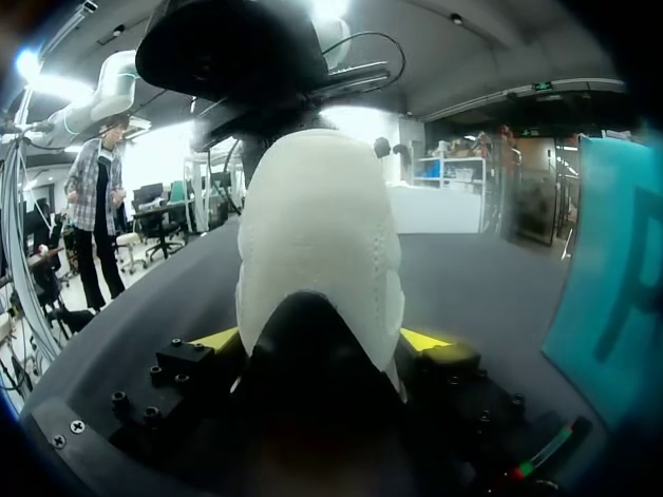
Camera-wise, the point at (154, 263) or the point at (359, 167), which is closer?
the point at (359, 167)
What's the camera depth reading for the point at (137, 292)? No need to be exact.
19 cm
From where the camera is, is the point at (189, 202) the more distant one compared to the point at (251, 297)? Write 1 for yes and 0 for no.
1
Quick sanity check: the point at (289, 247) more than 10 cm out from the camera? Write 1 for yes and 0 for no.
0
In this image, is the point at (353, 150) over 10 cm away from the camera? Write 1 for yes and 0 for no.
0
